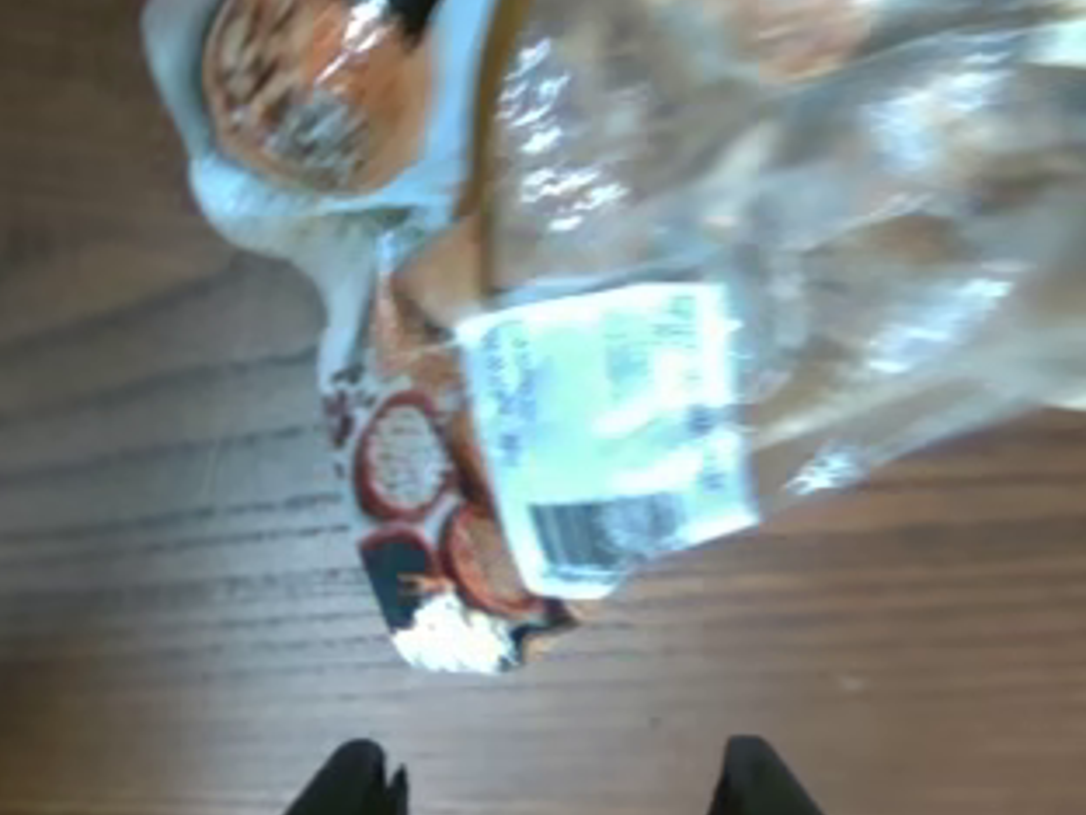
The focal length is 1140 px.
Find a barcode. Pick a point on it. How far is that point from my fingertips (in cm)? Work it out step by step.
Where the fingertips would meet: at (530, 800), depth ~ 9.5 cm
Barcode: at (610, 534), depth ~ 17.4 cm
Forward = object depth - fingertip depth = 17.4 - 9.5 = 7.9 cm
Right of the fingertips ~ 1.2 cm
Down from the fingertips ~ -1.3 cm
Total distance = sqrt(forward**2 + right**2 + down**2) = sqrt(7.9**2 + 1.2**2 + (-1.3)**2) = 8.1 cm
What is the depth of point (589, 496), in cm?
17.2
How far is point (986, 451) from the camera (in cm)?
22.3
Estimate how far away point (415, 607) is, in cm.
18.4
